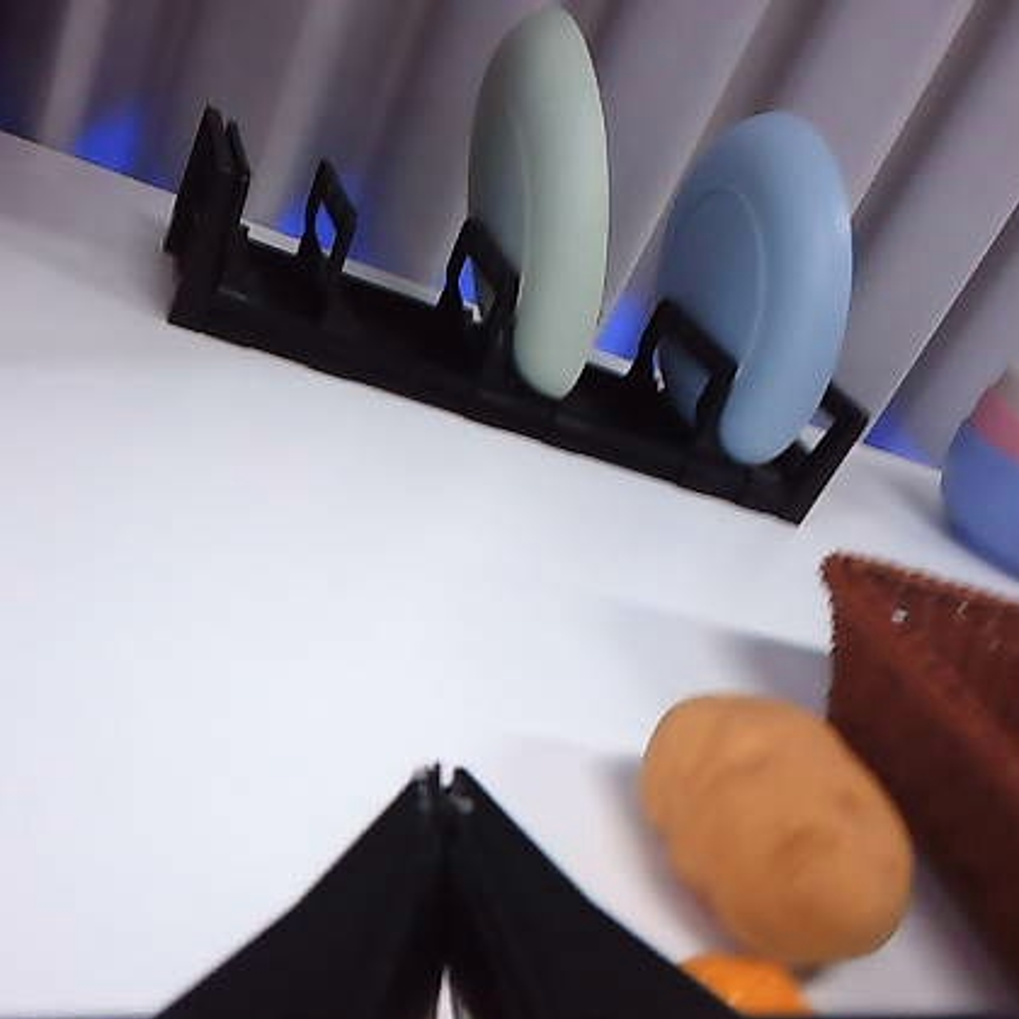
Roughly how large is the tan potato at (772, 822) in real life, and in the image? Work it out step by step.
Actual size ≈ 8.6 cm
Opposite edges: (677, 707), (876, 946)
Apparent size = sqrt((876 - 677)^2 + (946 - 707)^2) = 311 px
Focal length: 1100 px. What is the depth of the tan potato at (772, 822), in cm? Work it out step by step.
Depth = focal length * actual size / apparent size = 1100 * 8.6 / 311 = 30.4 cm
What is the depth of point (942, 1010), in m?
0.341
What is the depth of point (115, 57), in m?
0.662
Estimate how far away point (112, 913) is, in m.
0.245
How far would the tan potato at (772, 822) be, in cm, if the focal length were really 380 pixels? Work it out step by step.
Depth = focal length * actual size / apparent size = 380 * 8.6 / 311 = 10.5 cm
